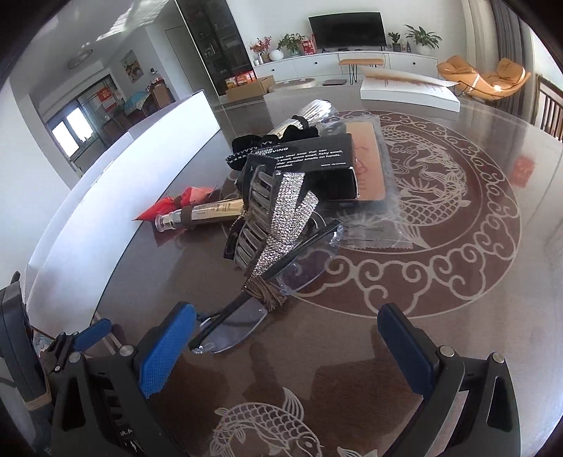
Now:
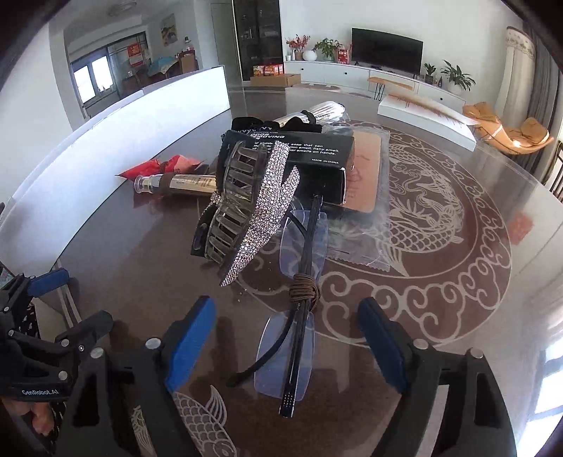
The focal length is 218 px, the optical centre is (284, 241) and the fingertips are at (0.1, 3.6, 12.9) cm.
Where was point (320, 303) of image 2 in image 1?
[360, 290]
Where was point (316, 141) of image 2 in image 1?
[318, 146]
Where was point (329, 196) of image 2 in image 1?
[344, 194]
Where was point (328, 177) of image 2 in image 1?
[340, 178]
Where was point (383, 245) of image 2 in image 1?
[401, 225]
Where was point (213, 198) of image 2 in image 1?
[241, 219]
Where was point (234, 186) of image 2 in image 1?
[258, 207]
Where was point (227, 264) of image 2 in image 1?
[268, 281]
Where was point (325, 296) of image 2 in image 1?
[363, 283]
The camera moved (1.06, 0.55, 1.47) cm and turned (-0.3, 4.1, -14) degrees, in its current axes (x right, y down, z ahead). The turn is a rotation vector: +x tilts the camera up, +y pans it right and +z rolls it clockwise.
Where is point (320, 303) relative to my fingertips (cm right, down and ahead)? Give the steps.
In image 1: (360, 290)
Lens distortion: small
Corrected for the turn = (360, 290) rotated by (0.3, -4.1, 14) degrees = (329, 303)
Disparity in x = 329 − 320 = 9 px, too small to triangulate
Depth ≈ 12.7 cm
Right of the camera ≈ 2.2 cm
Down from the camera ≈ 3.8 cm
Offset = (right, down, depth) − fingertips = (2.2, 3.8, 12.7) − (0.1, 3.6, 12.9) = (2.1, 0.2, -0.2) cm
Would closing now pinch that exact spot? maybe
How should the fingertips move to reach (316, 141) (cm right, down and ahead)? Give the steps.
In image 1: (318, 146)
Lens distortion: too large to triangulate
Depth ≈ 15.8 cm
Right of the camera ≈ 2.5 cm
Down from the camera ≈ -7.9 cm
Offset = (right, down, depth) − fingertips = (2.5, -7.9, 15.8) − (0.1, 3.6, 12.9) = (2.4, -11.5, 2.9) cm
Would closing now pinch that exact spot? no
